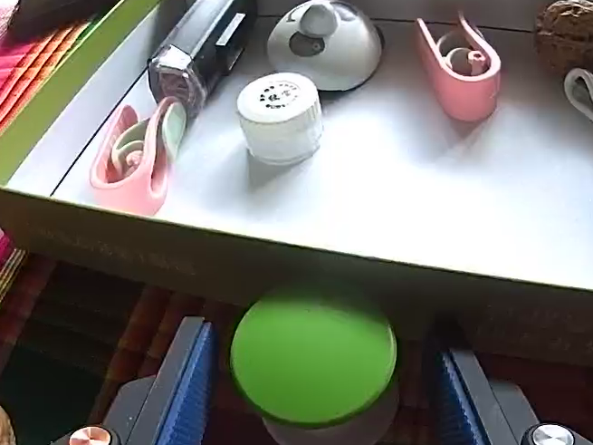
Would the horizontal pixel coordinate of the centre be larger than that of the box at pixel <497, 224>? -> no
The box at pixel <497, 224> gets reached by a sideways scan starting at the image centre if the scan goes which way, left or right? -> right
